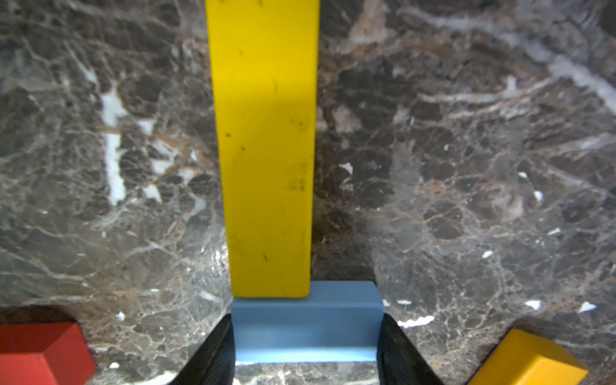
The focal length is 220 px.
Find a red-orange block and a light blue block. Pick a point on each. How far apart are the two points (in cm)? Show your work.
Red-orange block: at (50, 340), depth ~ 9.2 cm
Light blue block: at (326, 326), depth ~ 8.4 cm
Gap in the image plane ~ 11.8 cm
Depth gap = 9.2 - 8.4 = 0.8 cm
Total distance = sqrt(gap in the image plane**2 + depth gap**2) = sqrt(11.8**2 + 0.8**2) = 11.8 cm
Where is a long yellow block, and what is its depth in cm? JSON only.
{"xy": [527, 360], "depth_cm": 9.9}
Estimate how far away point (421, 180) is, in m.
0.083
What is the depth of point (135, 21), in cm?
6.6
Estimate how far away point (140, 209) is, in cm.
8.4
